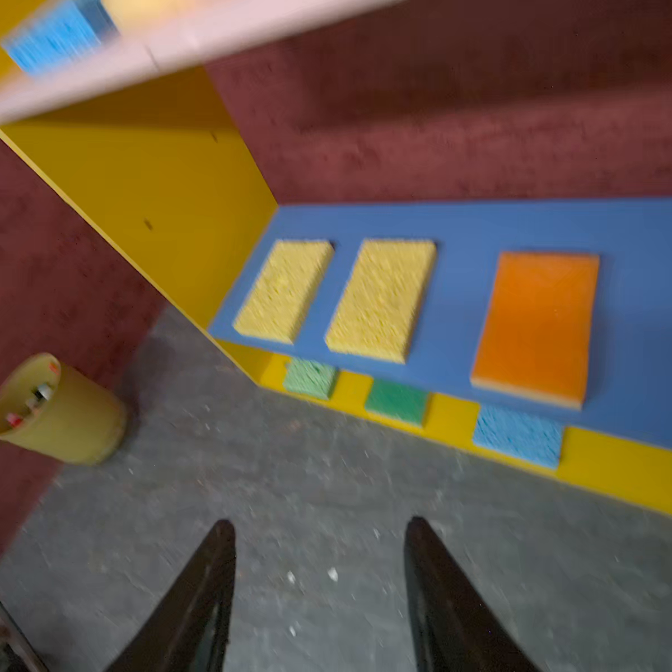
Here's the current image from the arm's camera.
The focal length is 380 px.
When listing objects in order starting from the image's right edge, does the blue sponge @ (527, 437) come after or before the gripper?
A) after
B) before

B) before

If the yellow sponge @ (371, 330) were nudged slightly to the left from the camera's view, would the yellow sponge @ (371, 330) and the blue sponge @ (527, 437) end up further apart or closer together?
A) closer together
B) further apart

B) further apart

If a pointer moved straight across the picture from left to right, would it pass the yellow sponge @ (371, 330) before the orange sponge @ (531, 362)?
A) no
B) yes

B) yes

